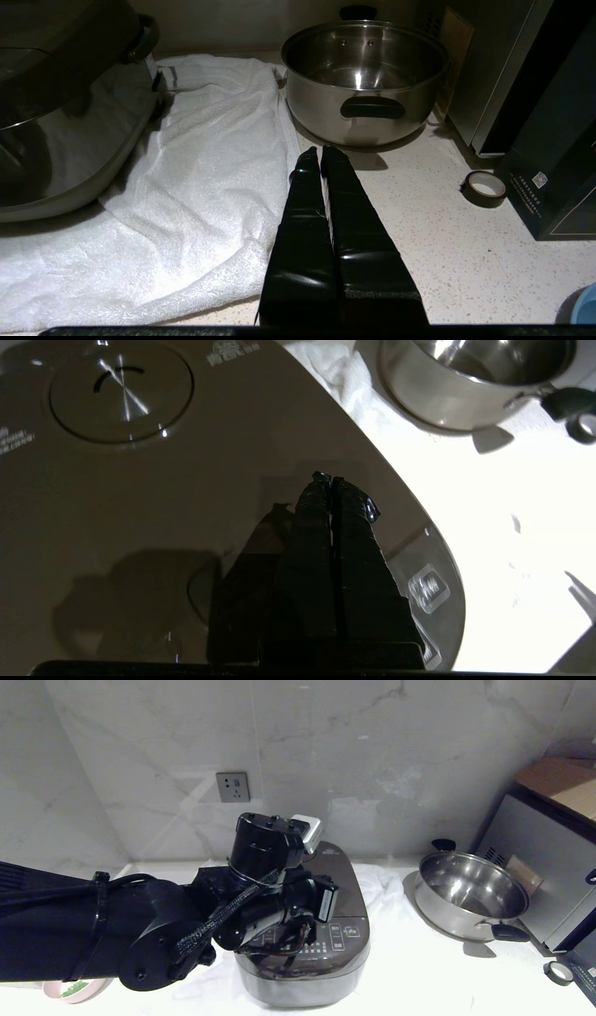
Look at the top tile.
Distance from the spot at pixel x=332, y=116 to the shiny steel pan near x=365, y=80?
182mm
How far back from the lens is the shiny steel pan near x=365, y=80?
556mm
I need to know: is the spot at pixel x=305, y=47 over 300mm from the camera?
yep
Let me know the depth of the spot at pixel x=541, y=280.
321mm
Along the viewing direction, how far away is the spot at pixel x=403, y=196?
403mm
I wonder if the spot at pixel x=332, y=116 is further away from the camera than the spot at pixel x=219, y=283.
yep
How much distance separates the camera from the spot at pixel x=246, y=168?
437mm
